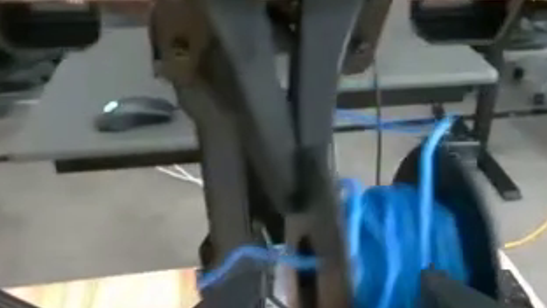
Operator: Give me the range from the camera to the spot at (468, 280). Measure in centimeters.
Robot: Around 12.2 centimeters.
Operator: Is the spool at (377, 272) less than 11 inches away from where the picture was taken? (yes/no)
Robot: Yes.
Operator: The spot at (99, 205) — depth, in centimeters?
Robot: Around 238.7 centimeters.
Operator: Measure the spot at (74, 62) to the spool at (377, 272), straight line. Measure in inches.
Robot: Around 48.1 inches.
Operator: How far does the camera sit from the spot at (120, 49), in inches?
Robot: Around 50.7 inches.
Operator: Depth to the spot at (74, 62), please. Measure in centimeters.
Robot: Around 123.7 centimeters.
